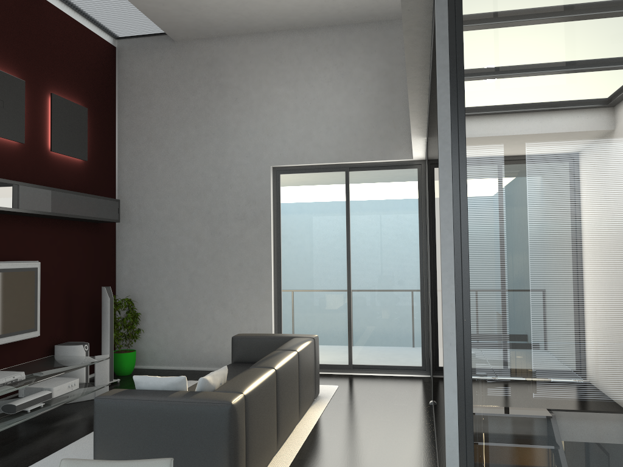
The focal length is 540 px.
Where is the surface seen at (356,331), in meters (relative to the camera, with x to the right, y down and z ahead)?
(0.58, 1.26, 6.95)

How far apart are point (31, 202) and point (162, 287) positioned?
7.58ft

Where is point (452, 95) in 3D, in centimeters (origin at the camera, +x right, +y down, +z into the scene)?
(59, -58, 225)

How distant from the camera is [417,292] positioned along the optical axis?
6818 millimetres

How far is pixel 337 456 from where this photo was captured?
4.06m

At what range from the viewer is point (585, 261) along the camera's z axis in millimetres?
2124

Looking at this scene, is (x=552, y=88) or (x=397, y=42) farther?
(x=397, y=42)

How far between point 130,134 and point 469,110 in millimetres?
6262

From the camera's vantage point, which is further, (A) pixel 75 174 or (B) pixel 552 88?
(A) pixel 75 174

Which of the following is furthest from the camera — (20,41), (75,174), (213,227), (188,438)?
(213,227)

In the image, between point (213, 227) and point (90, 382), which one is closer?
point (90, 382)

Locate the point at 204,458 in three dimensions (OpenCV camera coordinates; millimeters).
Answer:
(-623, 1311, 3146)

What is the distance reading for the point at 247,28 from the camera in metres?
7.07

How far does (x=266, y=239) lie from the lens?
7.10 m

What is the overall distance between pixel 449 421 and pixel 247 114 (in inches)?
225

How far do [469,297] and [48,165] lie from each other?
18.1 feet

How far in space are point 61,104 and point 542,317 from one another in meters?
6.01

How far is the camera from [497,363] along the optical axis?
85.6 inches

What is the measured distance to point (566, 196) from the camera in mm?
2147

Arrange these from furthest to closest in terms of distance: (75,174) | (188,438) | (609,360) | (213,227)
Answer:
(213,227), (75,174), (188,438), (609,360)

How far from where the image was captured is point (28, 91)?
19.4 feet

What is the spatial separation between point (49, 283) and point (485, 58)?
18.3 feet

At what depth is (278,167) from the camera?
721cm
